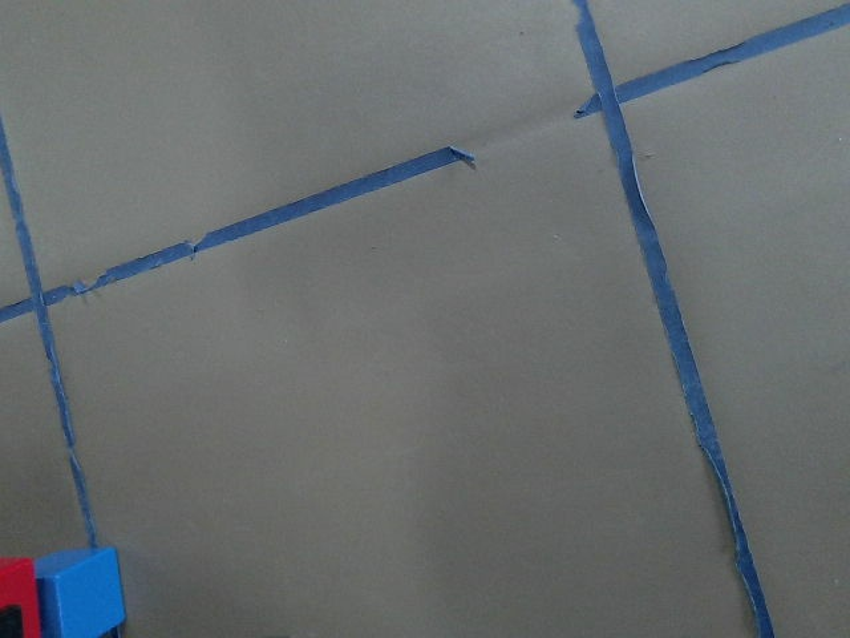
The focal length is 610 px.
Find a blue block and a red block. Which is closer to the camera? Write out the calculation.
Blue block: at (81, 598), depth ≈ 38.0 cm
Red block: at (19, 594), depth ≈ 34.3 cm
Compare the depths: 34.3 < 38.0
Answer: red block
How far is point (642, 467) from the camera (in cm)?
33.1
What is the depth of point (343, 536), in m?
0.373
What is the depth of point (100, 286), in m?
0.416
